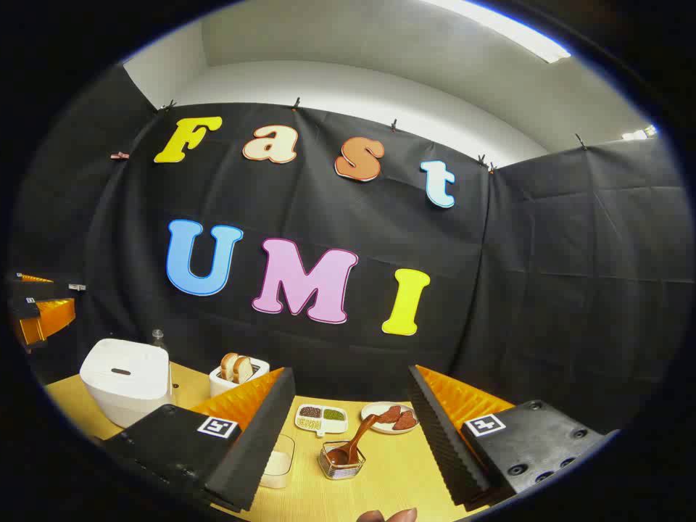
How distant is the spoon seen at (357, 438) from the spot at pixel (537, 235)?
approximately 106.3 centimeters
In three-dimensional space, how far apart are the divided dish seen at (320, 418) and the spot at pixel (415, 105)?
approximately 199.1 centimeters
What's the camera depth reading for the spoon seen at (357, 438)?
approximately 35.3 centimeters
